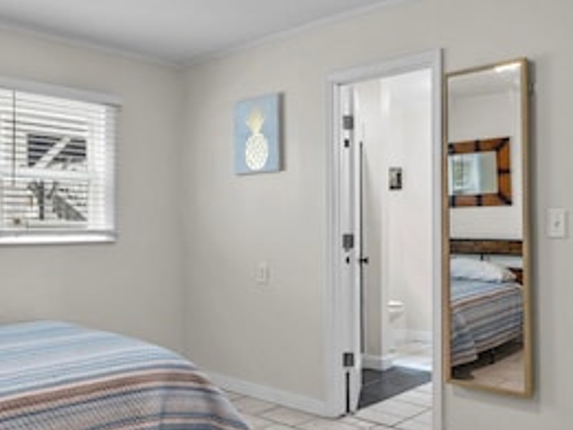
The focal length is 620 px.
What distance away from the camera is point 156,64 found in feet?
15.4

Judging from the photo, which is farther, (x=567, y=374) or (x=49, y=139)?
(x=49, y=139)

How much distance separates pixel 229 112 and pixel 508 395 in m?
2.58

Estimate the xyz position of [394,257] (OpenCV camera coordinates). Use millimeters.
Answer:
(995, 414, 6162)

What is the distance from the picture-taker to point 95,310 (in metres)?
4.23

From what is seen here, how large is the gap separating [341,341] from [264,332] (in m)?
0.59

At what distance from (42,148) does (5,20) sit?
0.82 meters

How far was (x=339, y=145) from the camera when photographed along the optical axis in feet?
13.2

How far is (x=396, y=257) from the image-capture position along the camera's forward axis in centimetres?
618

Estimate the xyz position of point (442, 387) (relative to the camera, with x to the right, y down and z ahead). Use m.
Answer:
(0.82, 0.94, 3.50)

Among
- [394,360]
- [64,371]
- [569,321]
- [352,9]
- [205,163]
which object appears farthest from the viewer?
[394,360]

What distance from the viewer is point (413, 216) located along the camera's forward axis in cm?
607

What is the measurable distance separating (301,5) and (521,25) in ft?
3.96

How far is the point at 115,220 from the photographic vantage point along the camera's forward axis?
435 centimetres

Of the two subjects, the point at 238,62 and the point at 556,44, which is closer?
the point at 556,44

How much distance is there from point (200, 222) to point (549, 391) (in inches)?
102

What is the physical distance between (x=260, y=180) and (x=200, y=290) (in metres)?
1.01

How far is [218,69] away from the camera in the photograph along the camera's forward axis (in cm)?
462

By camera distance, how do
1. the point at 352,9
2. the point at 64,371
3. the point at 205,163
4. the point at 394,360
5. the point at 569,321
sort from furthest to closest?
the point at 394,360
the point at 205,163
the point at 352,9
the point at 569,321
the point at 64,371

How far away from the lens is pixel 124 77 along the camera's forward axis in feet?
14.6

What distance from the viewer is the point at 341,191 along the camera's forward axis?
13.3ft

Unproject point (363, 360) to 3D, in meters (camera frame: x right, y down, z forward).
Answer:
(0.62, 1.25, 5.42)
